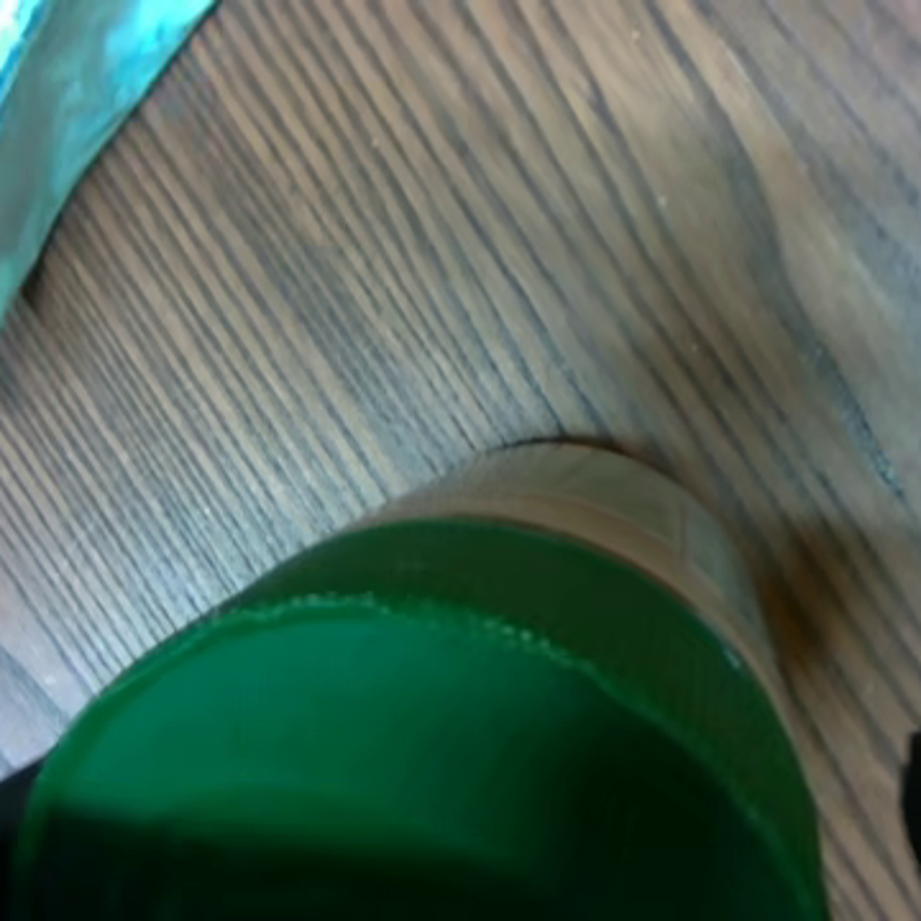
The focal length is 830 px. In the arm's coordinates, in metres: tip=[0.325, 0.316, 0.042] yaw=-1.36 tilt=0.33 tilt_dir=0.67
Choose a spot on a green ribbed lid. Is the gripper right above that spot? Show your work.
Green ribbed lid: pixel (451, 732)
Where the gripper would land: (585, 622)
Gap right in the image ≈ 0.000 m
Gap up in the image ≈ 0.022 m (measured parallel to the ground, though from here the point appears below the landing spot)
Image right, in the arm's axes = (cos(yaw), sin(yaw)) = (cos(-1.36), sin(-1.36)) = (0.209, -0.978)
Image up, in the arm's axes = (-sin(yaw), cos(yaw)) = (0.978, 0.209)
Move = gap right · image right + gap up · image up = 0.000 · (0.209, -0.978) + 0.022 · (0.978, 0.209) = (0.022, 0.005) m
New position = tip + move = (0.325, 0.316) + (0.022, 0.005) = (0.347, 0.321) m
Distance to move = √(0.022² + 0.005²) = 0.023 m
Lined up (within 0.02 m)? 0.023 ≥ 0.02, so no
